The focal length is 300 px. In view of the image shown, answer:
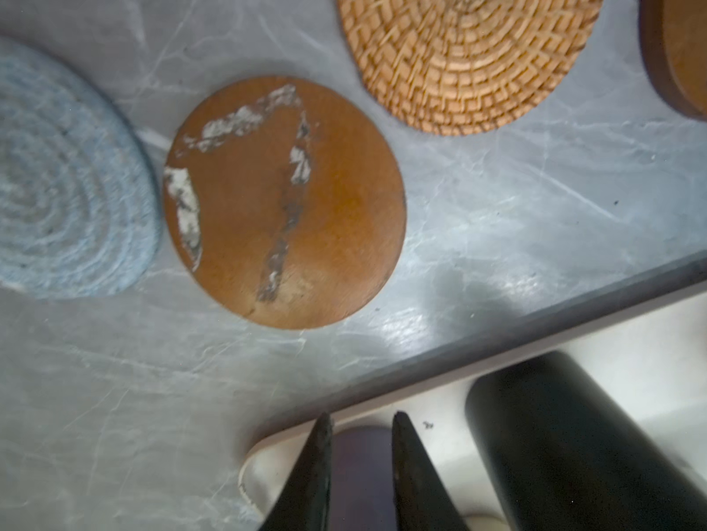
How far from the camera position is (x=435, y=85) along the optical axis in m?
0.123

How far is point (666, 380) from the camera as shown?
7.51 inches

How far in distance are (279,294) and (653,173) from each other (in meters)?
0.199

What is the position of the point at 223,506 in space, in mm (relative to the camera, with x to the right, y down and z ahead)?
(-96, 167, 226)

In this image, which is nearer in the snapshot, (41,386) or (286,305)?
(286,305)

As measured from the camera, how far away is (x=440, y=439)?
205 mm

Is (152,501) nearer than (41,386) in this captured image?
No

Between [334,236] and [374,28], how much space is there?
8.1 cm

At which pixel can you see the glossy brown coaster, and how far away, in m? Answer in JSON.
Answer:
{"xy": [284, 202], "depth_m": 0.135}

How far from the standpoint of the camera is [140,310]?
0.166 meters

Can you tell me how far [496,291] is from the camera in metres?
0.167

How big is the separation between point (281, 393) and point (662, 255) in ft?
0.773

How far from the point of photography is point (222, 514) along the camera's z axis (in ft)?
0.752

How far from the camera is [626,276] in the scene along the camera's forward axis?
0.166 meters

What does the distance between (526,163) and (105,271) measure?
8.32 inches

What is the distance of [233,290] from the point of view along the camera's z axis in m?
0.151

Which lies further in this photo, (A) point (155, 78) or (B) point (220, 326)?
(B) point (220, 326)

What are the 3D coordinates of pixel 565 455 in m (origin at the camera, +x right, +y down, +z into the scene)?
(0.094, 0.079, 0.129)
